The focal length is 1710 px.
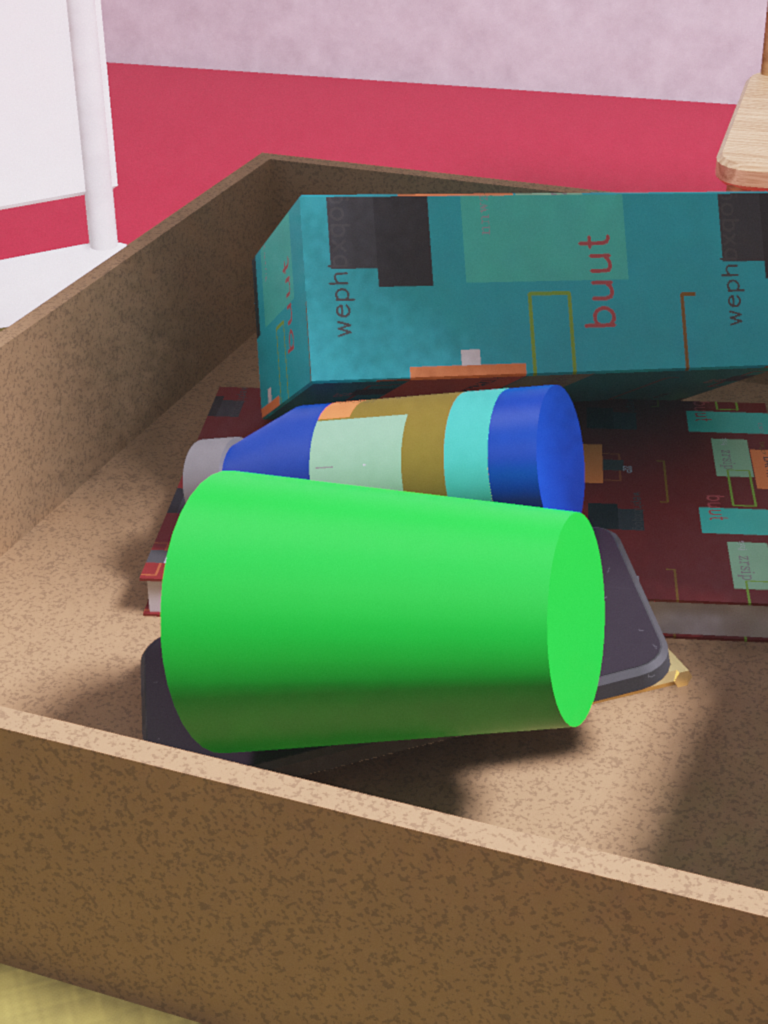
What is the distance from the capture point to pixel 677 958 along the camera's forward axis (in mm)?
341

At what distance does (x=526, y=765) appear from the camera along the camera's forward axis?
1.590 feet

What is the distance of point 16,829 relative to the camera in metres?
0.40

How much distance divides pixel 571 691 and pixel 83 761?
12.0cm

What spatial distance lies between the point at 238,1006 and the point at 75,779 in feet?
0.22

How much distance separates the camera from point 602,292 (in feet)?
1.90

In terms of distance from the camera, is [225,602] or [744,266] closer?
[225,602]

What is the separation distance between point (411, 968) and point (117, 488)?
0.987ft

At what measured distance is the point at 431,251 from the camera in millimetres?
566

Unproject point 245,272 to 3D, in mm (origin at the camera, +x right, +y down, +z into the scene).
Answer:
(-60, -103, 735)

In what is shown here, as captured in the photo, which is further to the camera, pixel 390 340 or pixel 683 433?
pixel 683 433

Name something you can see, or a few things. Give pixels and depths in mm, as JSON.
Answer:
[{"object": "box", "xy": [511, 295], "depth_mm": 571}]

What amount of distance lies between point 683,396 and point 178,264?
20.5 cm

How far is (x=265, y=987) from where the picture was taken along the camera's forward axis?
0.39 meters

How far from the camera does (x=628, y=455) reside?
618 mm

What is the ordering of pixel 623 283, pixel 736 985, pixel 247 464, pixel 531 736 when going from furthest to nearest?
1. pixel 623 283
2. pixel 247 464
3. pixel 531 736
4. pixel 736 985

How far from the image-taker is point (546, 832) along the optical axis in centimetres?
45.9

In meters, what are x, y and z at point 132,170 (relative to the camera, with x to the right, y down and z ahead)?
(-0.502, -0.682, 3.410)
